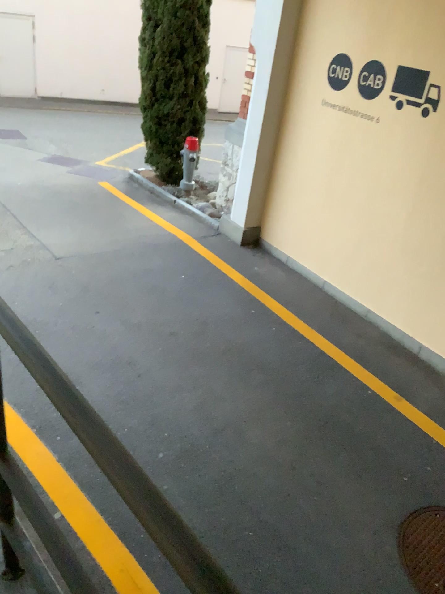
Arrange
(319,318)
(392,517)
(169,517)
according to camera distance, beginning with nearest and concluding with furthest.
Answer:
(169,517) → (392,517) → (319,318)

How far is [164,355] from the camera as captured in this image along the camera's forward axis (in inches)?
153

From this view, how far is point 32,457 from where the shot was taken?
1.17 m

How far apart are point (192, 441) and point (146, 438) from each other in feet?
0.96

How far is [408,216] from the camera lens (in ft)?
14.2

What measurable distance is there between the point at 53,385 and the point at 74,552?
44 cm

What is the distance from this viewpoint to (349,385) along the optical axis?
12.7ft

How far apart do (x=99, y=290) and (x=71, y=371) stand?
121cm

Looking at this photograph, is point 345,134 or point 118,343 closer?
point 118,343

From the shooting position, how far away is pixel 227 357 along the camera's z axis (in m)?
3.98

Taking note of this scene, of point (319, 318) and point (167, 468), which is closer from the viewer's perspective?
point (167, 468)

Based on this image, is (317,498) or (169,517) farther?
(317,498)

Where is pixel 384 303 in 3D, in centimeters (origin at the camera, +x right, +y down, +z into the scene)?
(155, 13, 470)

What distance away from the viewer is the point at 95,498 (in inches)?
102

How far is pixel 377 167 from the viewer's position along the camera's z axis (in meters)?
4.52

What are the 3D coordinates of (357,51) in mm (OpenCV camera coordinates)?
(1245, -2202, 4555)

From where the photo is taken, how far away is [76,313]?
4.20m

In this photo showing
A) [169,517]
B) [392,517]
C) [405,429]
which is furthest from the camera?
[405,429]

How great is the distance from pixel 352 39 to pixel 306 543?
423 cm

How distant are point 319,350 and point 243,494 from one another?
1.69 metres

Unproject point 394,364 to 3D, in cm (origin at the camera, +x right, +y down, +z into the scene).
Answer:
(147, 63, 421)

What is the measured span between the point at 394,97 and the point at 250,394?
2.79 m

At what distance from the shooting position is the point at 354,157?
15.5ft
